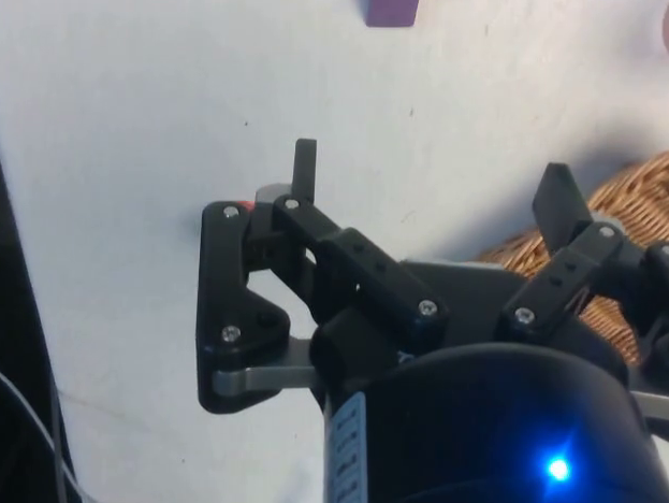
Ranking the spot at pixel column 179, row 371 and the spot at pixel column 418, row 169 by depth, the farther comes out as the spot at pixel column 179, row 371.
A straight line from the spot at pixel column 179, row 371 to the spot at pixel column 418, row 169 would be 30.6 centimeters long.
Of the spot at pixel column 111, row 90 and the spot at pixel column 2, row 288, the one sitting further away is the spot at pixel column 2, row 288.
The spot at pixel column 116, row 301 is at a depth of 56.6 centimeters.
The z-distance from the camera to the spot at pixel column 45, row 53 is 43.3 centimeters.
